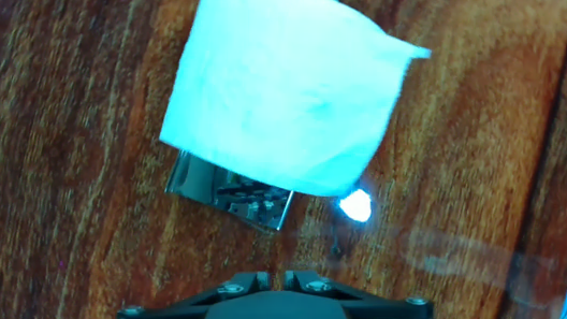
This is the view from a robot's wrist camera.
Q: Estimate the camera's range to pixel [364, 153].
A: In this image, the depth of pixel [364, 153] is roughly 313 millimeters.
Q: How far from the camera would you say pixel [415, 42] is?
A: Pixel [415, 42] sits 412 millimeters from the camera.
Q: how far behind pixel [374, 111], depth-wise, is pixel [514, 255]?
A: Relative to the camera, pixel [514, 255] is deeper than pixel [374, 111] by 132 millimeters.
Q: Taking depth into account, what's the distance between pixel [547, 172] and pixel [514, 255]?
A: From pixel [547, 172] to pixel [514, 255] it is 79 millimeters.
